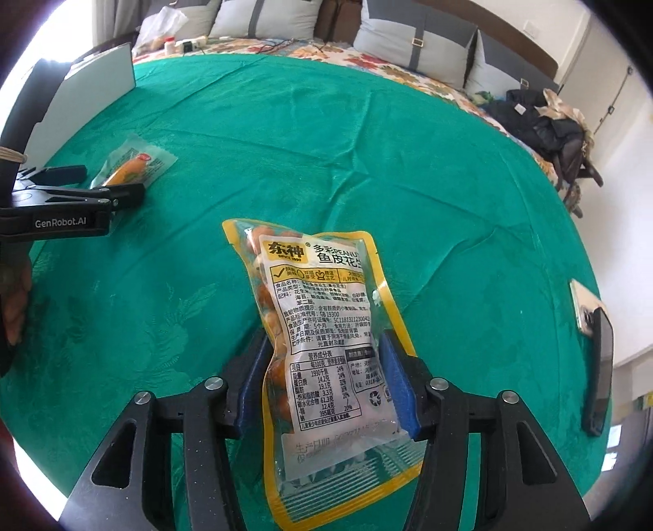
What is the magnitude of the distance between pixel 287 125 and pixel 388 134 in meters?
0.12

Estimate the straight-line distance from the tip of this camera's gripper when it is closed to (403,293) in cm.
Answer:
5.9

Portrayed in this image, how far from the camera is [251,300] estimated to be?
135 millimetres

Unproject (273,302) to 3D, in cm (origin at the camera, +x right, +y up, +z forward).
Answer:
(-2.2, -1.4, 10.9)

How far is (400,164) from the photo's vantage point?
22.5 cm

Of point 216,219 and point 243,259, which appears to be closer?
point 243,259

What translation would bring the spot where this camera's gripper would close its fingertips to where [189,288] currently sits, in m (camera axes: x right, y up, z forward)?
(-0.078, 0.026, 0.001)

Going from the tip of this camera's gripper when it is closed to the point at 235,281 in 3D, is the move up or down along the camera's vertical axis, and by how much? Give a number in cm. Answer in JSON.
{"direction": "up", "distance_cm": 3.0}

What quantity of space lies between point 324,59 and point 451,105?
0.50 meters

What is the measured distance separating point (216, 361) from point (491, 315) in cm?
18.7

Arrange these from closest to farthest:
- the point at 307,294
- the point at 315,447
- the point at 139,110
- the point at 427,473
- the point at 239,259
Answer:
the point at 427,473, the point at 315,447, the point at 307,294, the point at 239,259, the point at 139,110

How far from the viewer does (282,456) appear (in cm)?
8.1

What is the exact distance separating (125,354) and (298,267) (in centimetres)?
11.1

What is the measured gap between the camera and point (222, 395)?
2.77 inches

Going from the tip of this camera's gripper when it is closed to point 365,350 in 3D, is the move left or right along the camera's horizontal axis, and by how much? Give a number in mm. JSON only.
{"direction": "right", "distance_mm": 18}

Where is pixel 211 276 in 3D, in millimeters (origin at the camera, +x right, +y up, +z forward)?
(-65, -3, 137)

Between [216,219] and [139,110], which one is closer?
[216,219]

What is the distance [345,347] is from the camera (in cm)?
10.5

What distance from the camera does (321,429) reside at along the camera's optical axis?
0.282 feet

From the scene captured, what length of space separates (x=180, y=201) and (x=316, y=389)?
0.515 ft

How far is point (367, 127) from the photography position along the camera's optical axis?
0.831 ft

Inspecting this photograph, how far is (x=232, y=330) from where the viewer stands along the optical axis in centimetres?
12.4

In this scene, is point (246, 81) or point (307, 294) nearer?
point (307, 294)

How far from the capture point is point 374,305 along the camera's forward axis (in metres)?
0.12

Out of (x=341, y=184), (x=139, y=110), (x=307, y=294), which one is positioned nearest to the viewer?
(x=307, y=294)

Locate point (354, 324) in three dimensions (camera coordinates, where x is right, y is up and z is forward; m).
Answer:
(0.014, -0.025, 0.112)

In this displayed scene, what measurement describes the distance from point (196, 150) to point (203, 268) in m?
0.13
